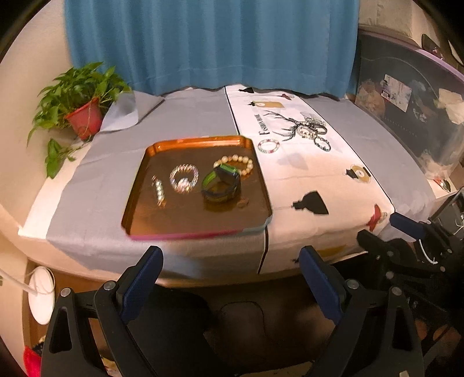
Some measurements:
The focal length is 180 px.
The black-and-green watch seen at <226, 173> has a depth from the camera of 0.31 metres.
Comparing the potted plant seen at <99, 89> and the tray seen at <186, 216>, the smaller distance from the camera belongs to the tray.
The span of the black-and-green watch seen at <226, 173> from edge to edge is 0.07 metres.
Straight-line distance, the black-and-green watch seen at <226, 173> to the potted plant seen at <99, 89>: 0.49 metres.
